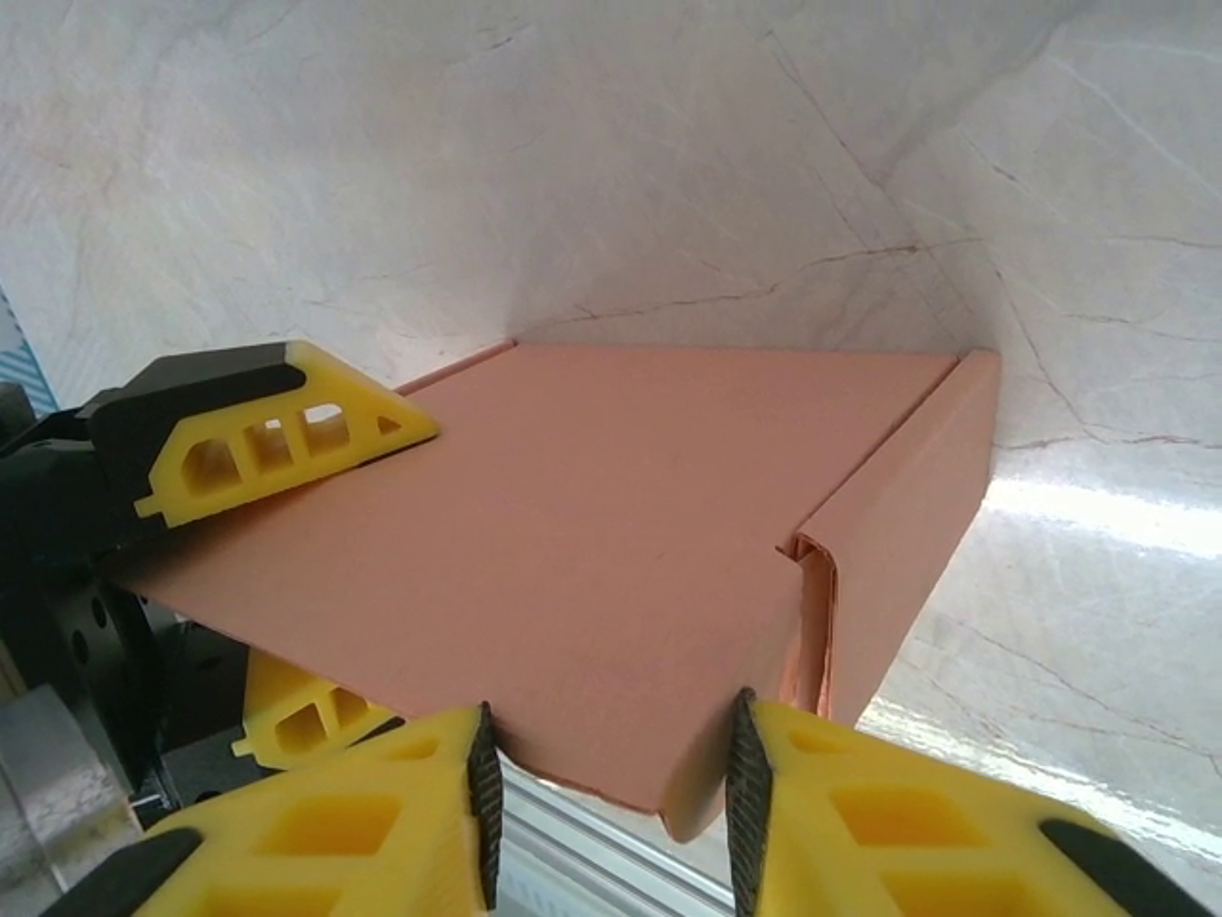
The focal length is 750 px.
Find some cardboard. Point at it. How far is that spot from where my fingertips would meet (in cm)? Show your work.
Where the fingertips would meet: pixel (614, 744), depth ≈ 9.3 cm
Cardboard: pixel (634, 533), depth ≈ 12.3 cm
Forward = object depth − fingertip depth = 12.3 − 9.3 = 3.0 cm
Right of the fingertips ≈ 0.4 cm
Down from the fingertips ≈ -2.3 cm
Straight-line distance = √(forward² + right² + down²) = √(3.0² + 0.4² + (-2.3)²) = 3.8 cm
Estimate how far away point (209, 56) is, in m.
0.285
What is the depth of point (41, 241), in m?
0.457
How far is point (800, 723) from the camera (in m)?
0.081
